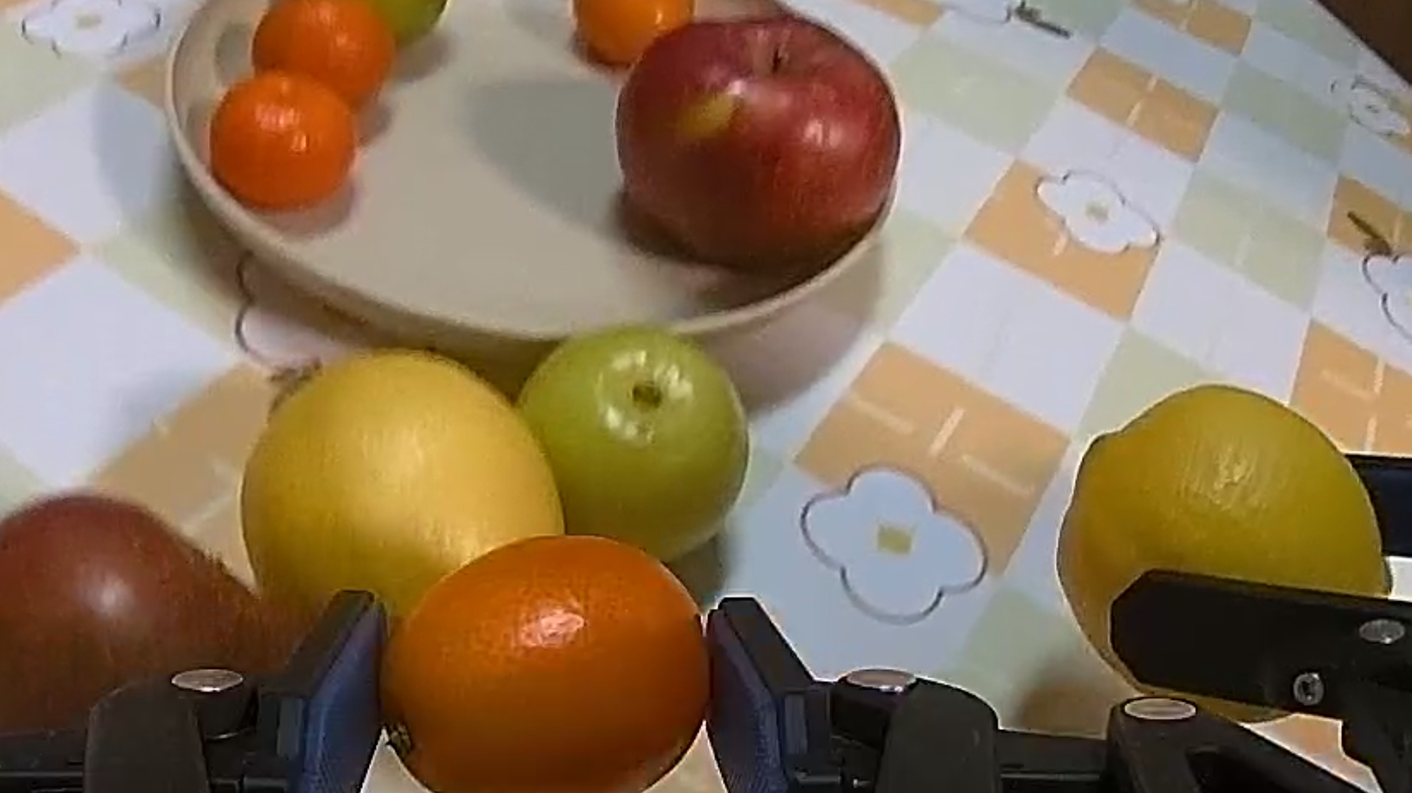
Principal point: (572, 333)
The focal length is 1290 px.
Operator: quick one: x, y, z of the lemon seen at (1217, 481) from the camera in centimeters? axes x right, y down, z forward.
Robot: 11.2, 2.7, 18.9
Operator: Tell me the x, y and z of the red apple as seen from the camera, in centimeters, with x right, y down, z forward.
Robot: 5.0, -4.2, 28.8
